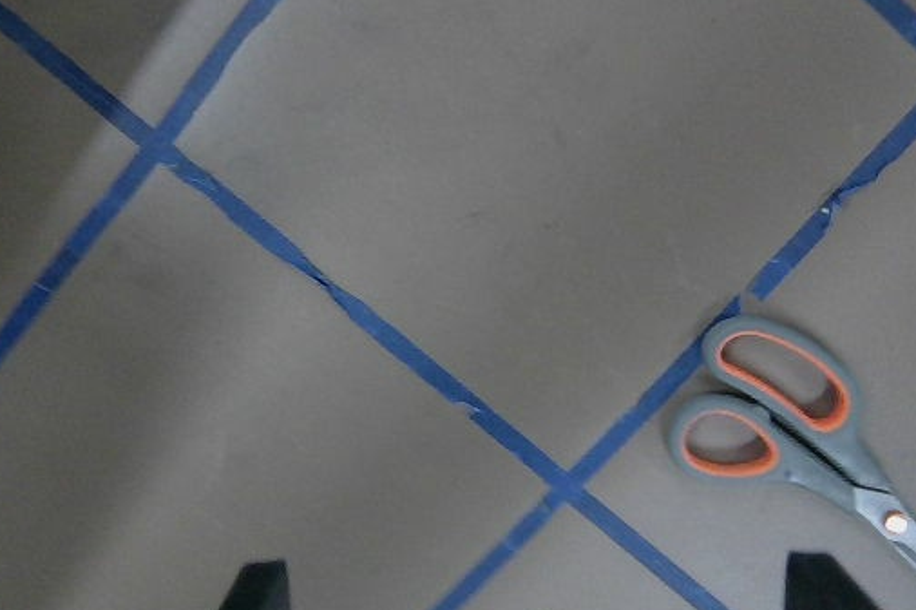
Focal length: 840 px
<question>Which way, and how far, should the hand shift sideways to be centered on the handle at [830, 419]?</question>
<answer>right 14.5 cm</answer>
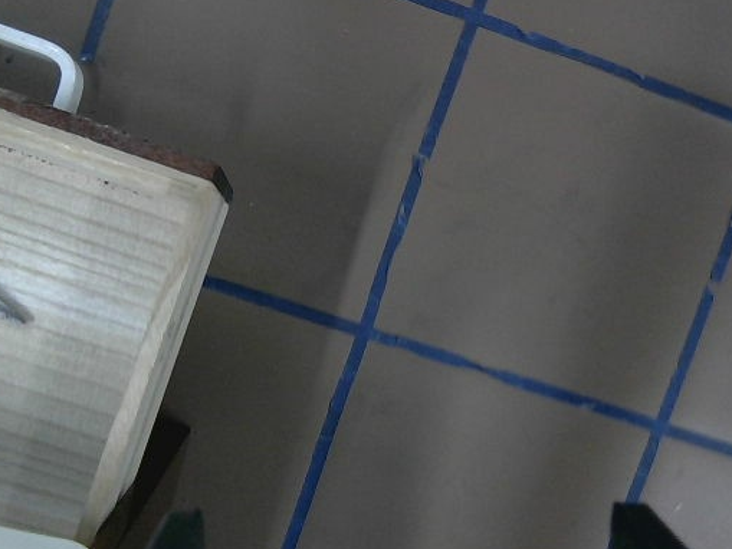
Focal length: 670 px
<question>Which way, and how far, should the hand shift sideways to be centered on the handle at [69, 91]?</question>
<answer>left 15.3 cm</answer>
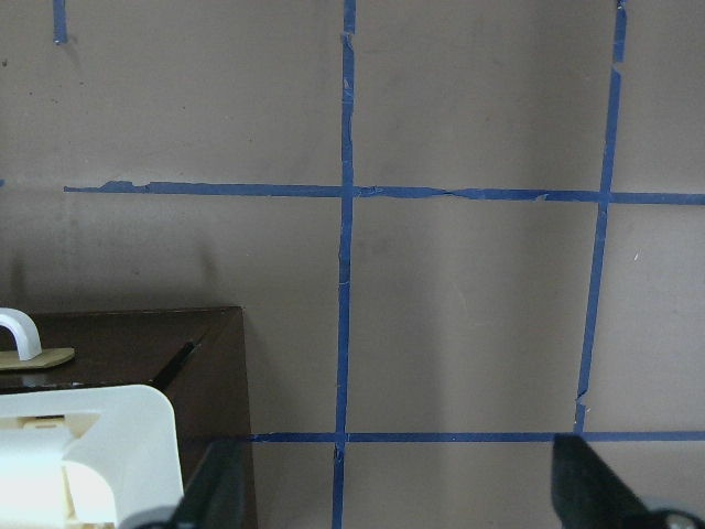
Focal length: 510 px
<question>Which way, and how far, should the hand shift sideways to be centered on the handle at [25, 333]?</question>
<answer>left 23.6 cm</answer>
